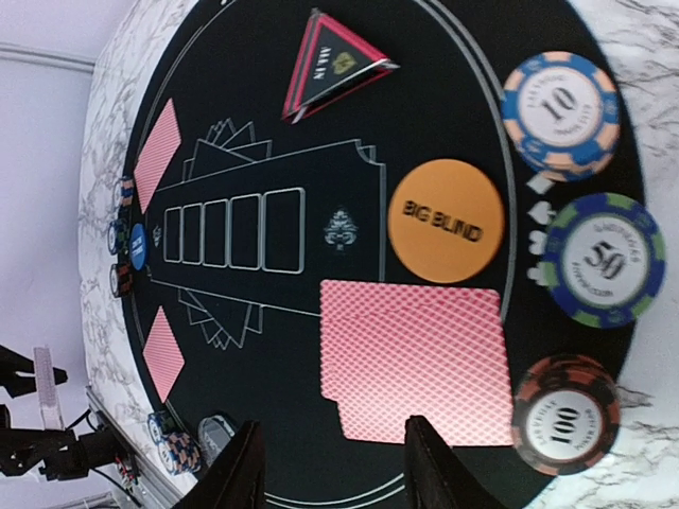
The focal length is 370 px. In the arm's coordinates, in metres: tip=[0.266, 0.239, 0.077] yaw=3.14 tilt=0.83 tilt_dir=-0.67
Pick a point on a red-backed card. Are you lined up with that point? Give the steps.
Red-backed card: pixel (408, 350)
Where the gripper would land, going straight down: (434, 376)
Offset right in the image ≈ -0.013 m
Offset up in the image ≈ 0.010 m
Image right, in the arm's axes = (cos(yaw), sin(yaw)) = (cos(3.14), sin(3.14)) = (-1.000, 0.002)
Image up, in the arm's axes = (-sin(yaw), cos(yaw)) = (-0.002, -1.000)
Move = offset right · image right + offset up · image up = -0.013 · (-1.000, 0.002) + 0.010 · (-0.002, -1.000) = (0.013, -0.010) m
Target = tip + move = (0.266, 0.239) + (0.013, -0.010) = (0.279, 0.229) m
Length of the move = √(0.013² + (-0.010)²) = 0.016 m
Lined up (within 0.02 m)? 0.016 < 0.02, so yes
